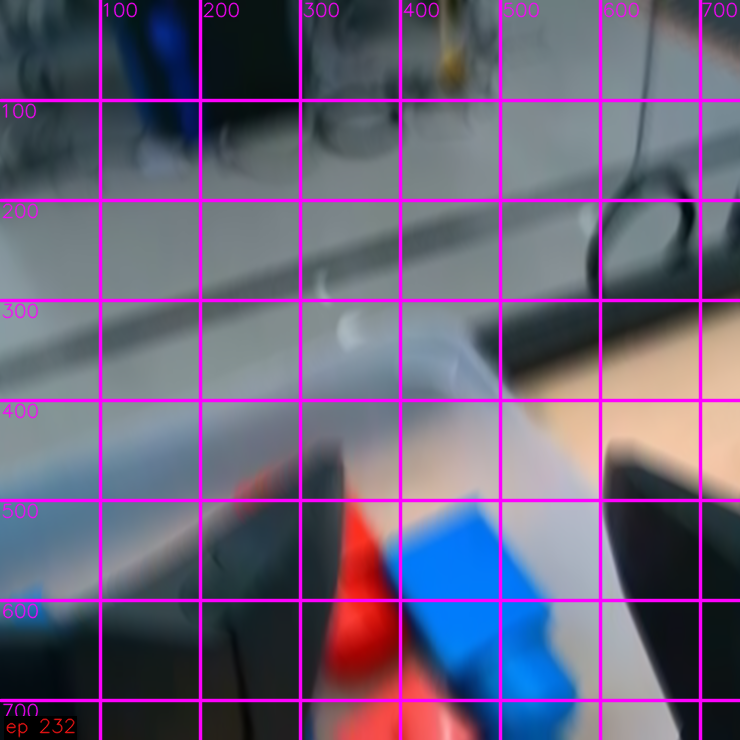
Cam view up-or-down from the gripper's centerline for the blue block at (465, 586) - Down.
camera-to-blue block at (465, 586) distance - 17.2 cm.
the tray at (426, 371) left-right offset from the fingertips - Left by 0.6 cm.
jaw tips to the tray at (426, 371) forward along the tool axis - 9.5 cm.
